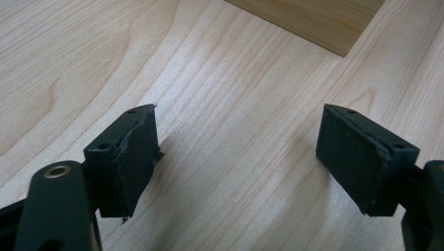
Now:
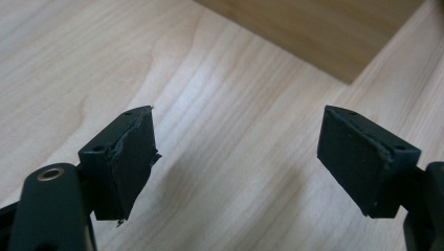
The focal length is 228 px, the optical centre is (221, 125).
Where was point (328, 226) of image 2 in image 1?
[325, 206]
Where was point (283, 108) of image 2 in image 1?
[272, 83]
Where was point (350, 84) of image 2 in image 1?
[344, 56]
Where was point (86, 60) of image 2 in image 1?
[58, 41]
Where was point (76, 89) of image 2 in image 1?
[47, 72]
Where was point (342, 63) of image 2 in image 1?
[335, 32]
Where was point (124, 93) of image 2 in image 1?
[99, 74]
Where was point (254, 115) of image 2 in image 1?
[242, 92]
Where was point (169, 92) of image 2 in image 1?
[148, 71]
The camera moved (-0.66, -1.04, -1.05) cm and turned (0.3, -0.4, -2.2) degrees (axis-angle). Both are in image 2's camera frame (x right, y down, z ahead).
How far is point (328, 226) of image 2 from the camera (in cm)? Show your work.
In image 1: (325, 206)
Lens distortion: small
With the camera's turn undone = (325, 206) rotated by (-0.3, 0.4, 2.2) degrees = (324, 212)
Shift in y = 212 − 226 = -14 px
Pixels from centre = 212 − 125 = 87 px
Depth = (focal length × move down − pixels from centre × move ahead) / shift = (228 × (-1.04) − 87 × (-1.05)) / (-14) = (-237.12 − (-91.35)) / (-14) = -145.77 / (-14) = 10.4 cm
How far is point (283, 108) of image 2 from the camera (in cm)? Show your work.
In image 1: (272, 83)
Lens distortion: small
With the camera's turn undone = (272, 83) rotated by (-0.3, 0.4, 2.2) degrees = (275, 86)
Shift in y = 86 − 108 = -22 px
Pixels from centre = 86 − 125 = -39 px
Depth = (focal length × move down − pixels from centre × move ahead) / shift = (228 × (-1.04) − (-39) × (-1.05)) / (-22) = (-237.12 − 40.95) / (-22) = -278.07 / (-22) = 12.6 cm
